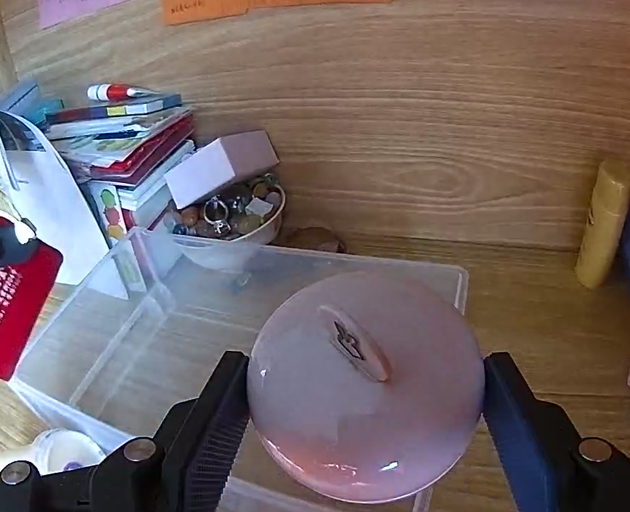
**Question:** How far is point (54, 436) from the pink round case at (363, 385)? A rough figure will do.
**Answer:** Approximately 21cm.

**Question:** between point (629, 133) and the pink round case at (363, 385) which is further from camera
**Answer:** Point (629, 133) is further away.

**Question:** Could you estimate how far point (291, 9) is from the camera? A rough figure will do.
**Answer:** Its depth is about 31cm.

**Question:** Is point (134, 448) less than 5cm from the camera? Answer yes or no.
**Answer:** no

